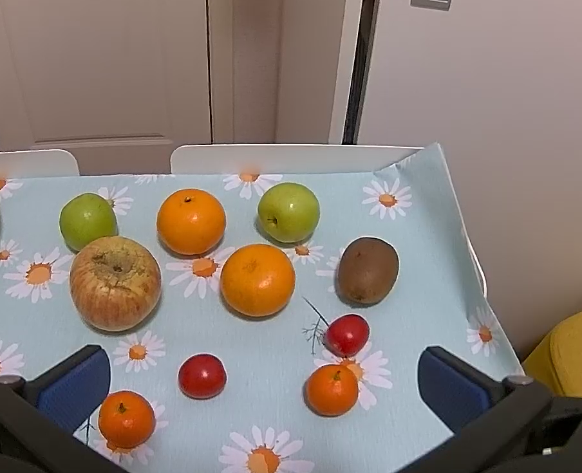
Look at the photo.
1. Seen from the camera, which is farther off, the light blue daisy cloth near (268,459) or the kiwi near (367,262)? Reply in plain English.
The kiwi is the farther one.
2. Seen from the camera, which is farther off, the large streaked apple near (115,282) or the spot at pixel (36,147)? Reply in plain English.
The spot at pixel (36,147) is the farther one.
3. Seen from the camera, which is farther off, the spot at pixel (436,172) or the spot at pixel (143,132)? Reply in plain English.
The spot at pixel (143,132) is the farther one.
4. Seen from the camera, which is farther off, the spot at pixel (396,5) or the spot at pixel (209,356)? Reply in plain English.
The spot at pixel (396,5) is the farther one.
